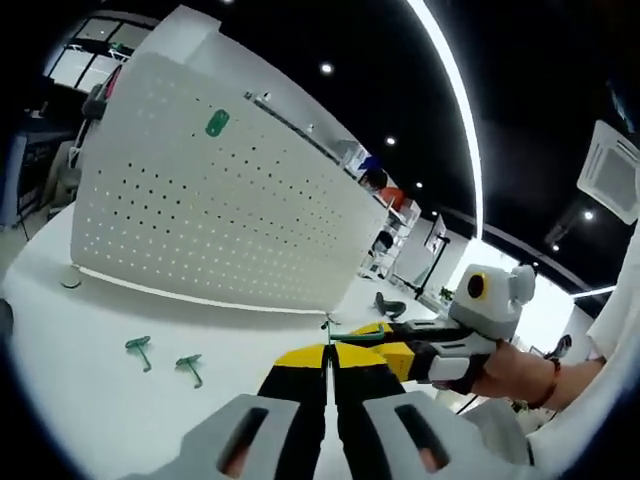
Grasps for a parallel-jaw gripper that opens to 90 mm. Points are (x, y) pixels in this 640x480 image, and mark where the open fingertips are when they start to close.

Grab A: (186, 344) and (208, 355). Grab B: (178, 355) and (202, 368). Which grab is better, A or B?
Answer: B

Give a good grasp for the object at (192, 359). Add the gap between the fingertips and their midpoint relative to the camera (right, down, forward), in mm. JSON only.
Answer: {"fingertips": [[186, 349], [190, 377]], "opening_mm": 50, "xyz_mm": [-188, 162, 211]}

